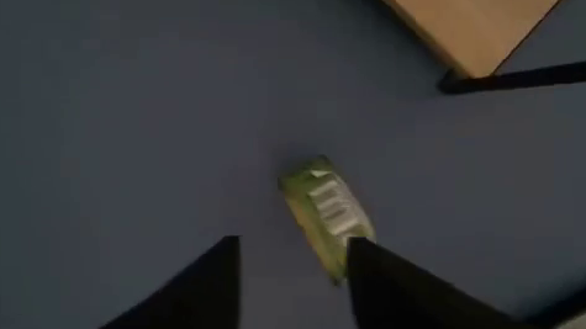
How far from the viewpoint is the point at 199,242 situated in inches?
11.61

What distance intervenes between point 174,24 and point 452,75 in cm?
19.7

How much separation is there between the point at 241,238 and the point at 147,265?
0.243 ft

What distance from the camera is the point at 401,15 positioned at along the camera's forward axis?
258mm

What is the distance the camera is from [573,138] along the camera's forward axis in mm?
318

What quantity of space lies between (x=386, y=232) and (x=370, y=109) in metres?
0.094

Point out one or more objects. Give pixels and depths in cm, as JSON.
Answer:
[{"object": "green can", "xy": [323, 217], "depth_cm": 22.3}]

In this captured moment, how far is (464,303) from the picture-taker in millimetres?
70

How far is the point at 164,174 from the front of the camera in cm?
28.8

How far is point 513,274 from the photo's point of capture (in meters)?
0.323

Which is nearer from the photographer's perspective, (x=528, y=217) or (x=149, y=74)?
(x=149, y=74)

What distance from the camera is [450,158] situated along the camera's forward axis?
30.9 cm

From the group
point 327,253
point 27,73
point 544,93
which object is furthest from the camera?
point 544,93

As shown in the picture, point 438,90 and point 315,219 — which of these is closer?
point 315,219

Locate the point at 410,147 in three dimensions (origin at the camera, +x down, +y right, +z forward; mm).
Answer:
(-12, 86, 305)

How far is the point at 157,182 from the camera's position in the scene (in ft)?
0.944

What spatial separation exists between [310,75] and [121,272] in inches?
7.99

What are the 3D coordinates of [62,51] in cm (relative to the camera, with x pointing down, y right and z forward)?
(-8.0, -16.2, 27.2)
